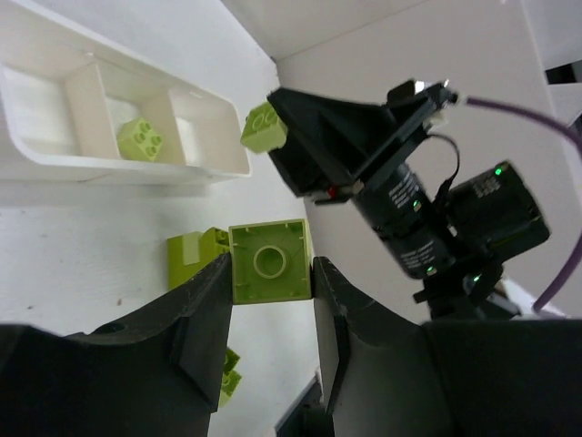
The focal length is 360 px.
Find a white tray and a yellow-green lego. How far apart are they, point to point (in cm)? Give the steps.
White tray: pixel (71, 86), depth ≈ 27.5 cm
Yellow-green lego: pixel (140, 143), depth ≈ 31.7 cm
Difference across the image ≈ 5.1 cm
Depth difference = 31.7 - 27.5 = 4.2 cm
Straight-line distance = √(difference across the image² + depth difference²) = √(5.1² + 4.2²) = 6.6 cm
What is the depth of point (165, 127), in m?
0.350
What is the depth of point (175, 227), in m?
0.377
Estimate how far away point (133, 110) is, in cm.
34.5
